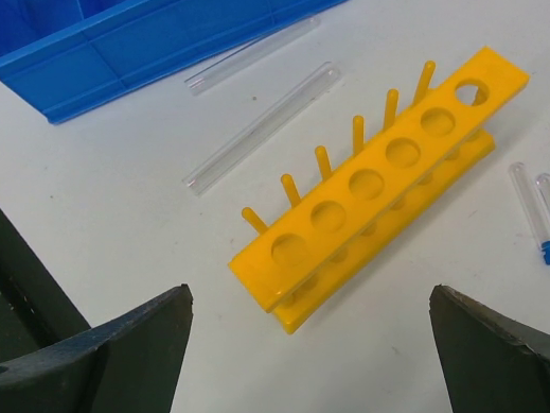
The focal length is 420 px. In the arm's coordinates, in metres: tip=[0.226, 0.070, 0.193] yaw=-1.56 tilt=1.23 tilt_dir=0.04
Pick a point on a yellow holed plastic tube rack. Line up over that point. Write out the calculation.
Yellow holed plastic tube rack: at (302, 256)
Going straight down, the gripper lands at: (334, 349)
Offset right in the picture ≈ -0.015 m
Offset up in the picture ≈ 0.046 m
Picture right, in the arm's axes = (cos(yaw), sin(yaw)) = (cos(-1.56), sin(-1.56)) = (0.011, -1.000)
Picture up, in the arm's axes = (-sin(yaw), cos(yaw)) = (1.000, 0.011)
Move = offset right × picture right + offset up × picture up = -0.015 × (0.011, -1.000) + 0.046 × (1.000, 0.011) = (0.046, 0.016) m
Goal = tip + move = (0.226, 0.070) + (0.046, 0.016) = (0.272, 0.086) m
Distance to move = √(0.046² + 0.016²) = 0.049 m
Already lined up (within 0.02 m)? 0.049 ≥ 0.02, so no
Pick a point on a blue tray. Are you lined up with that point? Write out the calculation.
Blue tray: at (71, 49)
Going straight down, the gripper lands at: (334, 349)
Offset right in the picture ≈ -0.219 m
Offset up in the picture ≈ 0.246 m
Picture right, in the arm's axes = (cos(yaw), sin(yaw)) = (cos(-1.56), sin(-1.56)) = (0.011, -1.000)
Picture up, in the arm's axes = (-sin(yaw), cos(yaw)) = (1.000, 0.011)
Move = offset right × picture right + offset up × picture up = -0.219 × (0.011, -1.000) + 0.246 × (1.000, 0.011) = (0.244, 0.222) m
Goal = tip + move = (0.226, 0.070) + (0.244, 0.222) = (0.470, 0.292) m
Distance to move = √(0.244² + 0.222²) = 0.330 m
Lined up (within 0.02 m)? 0.330 ≥ 0.02, so no
